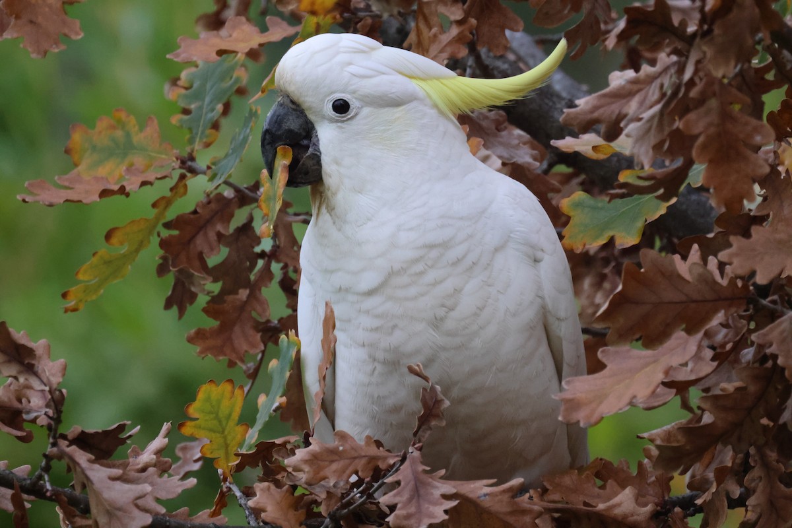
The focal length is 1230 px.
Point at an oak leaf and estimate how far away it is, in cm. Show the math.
Position in the image: (669, 298)
Edge pixels: (596, 317), (745, 284)
Size in pixels = sqrt((745 - 596)**2 + (317 - 284)**2) = 153 px
True size ~ 8.3 cm
Depth = focal length * true size / size in pixels = 1230 * 8.3 / 153 = 66.7 cm
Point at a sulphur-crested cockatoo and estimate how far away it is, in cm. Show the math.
Position in the image: (426, 262)
Edge pixels: (337, 34), (508, 477)
Size in pixels = sqrt((508 - 337)**2 + (477 - 34)**2) = 475 px
True size ~ 33.2 cm
Depth = focal length * true size / size in pixels = 1230 * 33.2 / 475 = 86.0 cm
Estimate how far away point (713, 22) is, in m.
0.639
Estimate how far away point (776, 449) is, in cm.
70.7
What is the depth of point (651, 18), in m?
0.660
